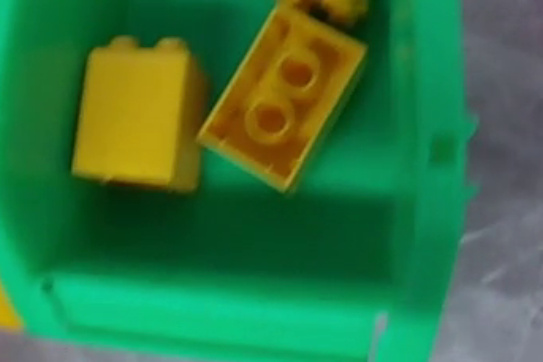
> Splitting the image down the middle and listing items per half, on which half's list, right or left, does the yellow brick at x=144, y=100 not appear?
right
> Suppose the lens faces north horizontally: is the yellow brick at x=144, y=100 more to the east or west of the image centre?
west
